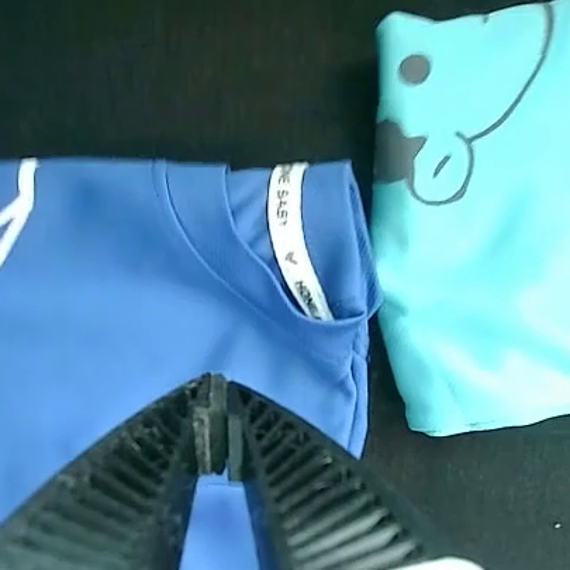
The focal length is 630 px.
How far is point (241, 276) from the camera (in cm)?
22.1
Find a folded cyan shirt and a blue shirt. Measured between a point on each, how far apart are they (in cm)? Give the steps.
Folded cyan shirt: at (535, 234), depth ≈ 21.4 cm
Blue shirt: at (16, 331), depth ≈ 23.5 cm
Offset in the image plane ≈ 18.6 cm
Depth offset = 23.5 - 21.4 = 2.1 cm
Distance = √(offset in the image plane² + depth offset²) = √(18.6² + 2.1²) = 18.7 cm
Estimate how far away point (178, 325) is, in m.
0.233
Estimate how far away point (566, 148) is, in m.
0.211
